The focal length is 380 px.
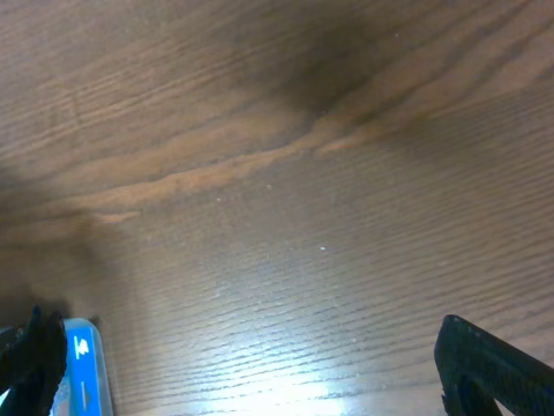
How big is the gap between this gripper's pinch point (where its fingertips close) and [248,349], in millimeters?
180

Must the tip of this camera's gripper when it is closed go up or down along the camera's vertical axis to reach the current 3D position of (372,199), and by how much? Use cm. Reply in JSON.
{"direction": "up", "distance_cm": 4.0}

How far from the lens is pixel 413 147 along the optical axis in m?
0.25

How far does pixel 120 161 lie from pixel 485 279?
0.27 metres

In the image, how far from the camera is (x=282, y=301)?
260 mm

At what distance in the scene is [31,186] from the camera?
11.33 inches

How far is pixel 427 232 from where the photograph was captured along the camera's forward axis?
0.25 m

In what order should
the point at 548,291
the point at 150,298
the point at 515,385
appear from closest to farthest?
1. the point at 515,385
2. the point at 548,291
3. the point at 150,298

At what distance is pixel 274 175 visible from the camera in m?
0.26

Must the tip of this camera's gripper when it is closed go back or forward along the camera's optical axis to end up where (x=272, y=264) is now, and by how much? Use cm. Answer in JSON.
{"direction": "forward", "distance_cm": 16.6}

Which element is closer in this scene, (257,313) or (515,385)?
(515,385)

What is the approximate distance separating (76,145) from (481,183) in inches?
11.46

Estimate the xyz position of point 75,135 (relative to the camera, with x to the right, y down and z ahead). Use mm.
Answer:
(-159, -57, 284)

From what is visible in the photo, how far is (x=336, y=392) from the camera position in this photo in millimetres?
253

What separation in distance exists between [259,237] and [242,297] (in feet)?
0.14

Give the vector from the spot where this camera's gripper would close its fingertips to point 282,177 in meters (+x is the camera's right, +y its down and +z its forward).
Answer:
(0.010, -0.056, 0.167)

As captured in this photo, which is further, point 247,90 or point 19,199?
point 19,199

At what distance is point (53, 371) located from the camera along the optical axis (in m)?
0.09

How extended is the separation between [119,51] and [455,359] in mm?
295

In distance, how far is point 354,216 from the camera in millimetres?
255

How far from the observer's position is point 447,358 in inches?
3.73

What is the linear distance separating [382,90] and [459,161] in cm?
6.7

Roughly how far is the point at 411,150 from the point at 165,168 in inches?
6.76

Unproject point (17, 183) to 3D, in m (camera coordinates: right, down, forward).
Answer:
(-0.212, -0.020, 0.289)

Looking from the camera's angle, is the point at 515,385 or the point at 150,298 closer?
the point at 515,385

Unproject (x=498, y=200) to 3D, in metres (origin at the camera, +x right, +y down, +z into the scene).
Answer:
(0.138, -0.005, 0.243)

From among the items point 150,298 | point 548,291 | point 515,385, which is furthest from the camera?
point 150,298
